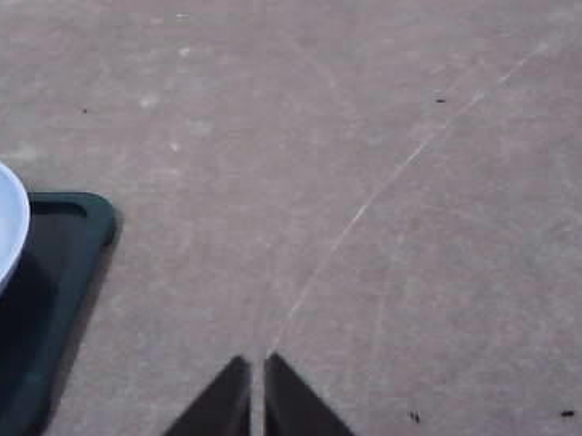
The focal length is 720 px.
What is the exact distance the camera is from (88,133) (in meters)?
0.429

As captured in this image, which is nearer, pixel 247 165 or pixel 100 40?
pixel 247 165

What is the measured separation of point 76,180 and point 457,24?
326mm

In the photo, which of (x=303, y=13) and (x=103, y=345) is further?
(x=303, y=13)

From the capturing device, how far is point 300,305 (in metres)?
0.306

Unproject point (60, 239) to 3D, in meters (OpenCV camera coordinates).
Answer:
(-0.109, 0.010, 0.336)

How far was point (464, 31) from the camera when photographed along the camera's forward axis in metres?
0.549

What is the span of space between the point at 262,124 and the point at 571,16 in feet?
0.938

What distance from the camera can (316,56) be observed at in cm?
51.6

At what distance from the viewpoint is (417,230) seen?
34.8 cm

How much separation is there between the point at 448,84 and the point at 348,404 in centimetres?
27.5

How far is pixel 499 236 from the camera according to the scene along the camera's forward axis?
13.53 inches

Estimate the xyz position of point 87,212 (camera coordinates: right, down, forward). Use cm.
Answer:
(-9.9, -0.3, 34.8)

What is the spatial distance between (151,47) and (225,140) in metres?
0.157

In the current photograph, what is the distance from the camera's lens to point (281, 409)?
10.1 cm

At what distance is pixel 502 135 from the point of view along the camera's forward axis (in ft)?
1.381

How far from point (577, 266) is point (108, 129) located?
0.884 feet

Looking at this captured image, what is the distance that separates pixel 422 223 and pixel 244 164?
0.105 m

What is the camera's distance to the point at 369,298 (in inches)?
12.14

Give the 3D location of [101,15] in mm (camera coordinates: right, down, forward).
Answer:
(-157, -168, 592)

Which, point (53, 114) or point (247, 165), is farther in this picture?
point (53, 114)

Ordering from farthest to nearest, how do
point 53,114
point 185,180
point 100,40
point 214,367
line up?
1. point 100,40
2. point 53,114
3. point 185,180
4. point 214,367

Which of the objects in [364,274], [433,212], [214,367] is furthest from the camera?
[433,212]
